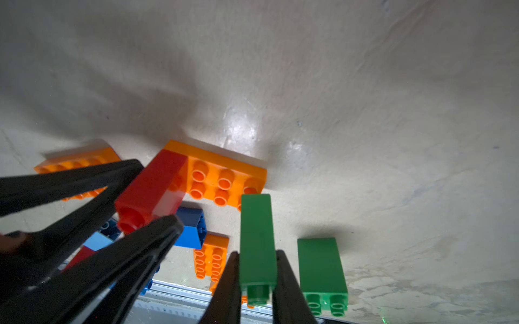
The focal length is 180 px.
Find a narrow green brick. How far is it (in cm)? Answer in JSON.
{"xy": [258, 265], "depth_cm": 7.6}
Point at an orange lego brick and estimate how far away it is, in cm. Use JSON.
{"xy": [222, 178], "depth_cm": 10.9}
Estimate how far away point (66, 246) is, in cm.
9.6
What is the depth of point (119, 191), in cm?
10.3
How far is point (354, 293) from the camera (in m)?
0.21
